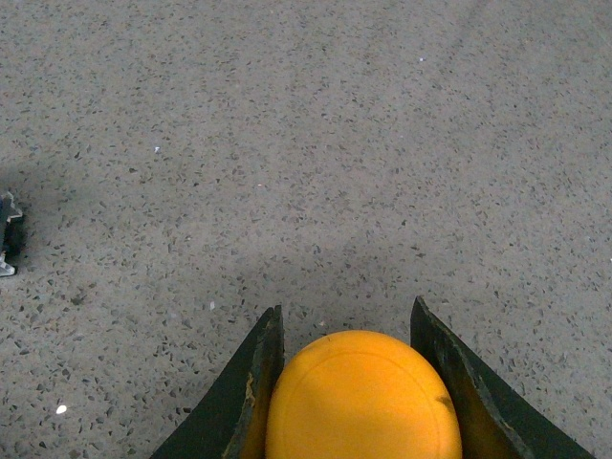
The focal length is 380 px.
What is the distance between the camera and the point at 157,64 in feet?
0.723

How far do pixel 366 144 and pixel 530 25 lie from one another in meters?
0.207

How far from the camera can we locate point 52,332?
0.141 m

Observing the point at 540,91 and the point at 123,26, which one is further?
the point at 540,91

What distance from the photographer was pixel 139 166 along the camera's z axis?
183 mm

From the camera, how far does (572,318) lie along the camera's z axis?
0.564 feet

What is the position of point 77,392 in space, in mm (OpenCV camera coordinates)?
(-80, 55, 133)

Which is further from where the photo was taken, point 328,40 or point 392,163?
point 328,40

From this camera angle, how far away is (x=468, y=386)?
0.228 feet

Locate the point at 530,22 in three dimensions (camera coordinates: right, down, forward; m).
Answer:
(0.179, -0.170, 0.302)

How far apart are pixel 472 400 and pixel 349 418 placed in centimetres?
2.3

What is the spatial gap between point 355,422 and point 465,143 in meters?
0.193

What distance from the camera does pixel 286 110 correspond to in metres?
0.216

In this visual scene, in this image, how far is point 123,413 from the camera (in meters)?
0.131

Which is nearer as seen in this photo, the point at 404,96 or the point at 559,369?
the point at 559,369

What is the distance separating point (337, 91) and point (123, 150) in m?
0.125

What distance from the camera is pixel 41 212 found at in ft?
0.537

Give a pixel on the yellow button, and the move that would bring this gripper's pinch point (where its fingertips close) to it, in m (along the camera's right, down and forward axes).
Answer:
(363, 397), offset (0.002, 0.010, -0.028)
